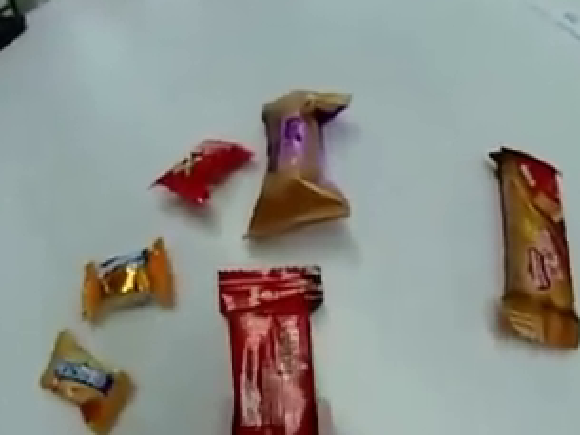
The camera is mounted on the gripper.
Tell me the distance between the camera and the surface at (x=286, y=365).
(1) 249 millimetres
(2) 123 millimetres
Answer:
(2) 123 millimetres
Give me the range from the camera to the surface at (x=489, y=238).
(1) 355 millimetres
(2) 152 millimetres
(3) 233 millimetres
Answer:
(2) 152 millimetres
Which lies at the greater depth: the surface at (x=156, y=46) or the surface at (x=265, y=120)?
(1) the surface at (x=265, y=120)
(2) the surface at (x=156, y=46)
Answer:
(2) the surface at (x=156, y=46)
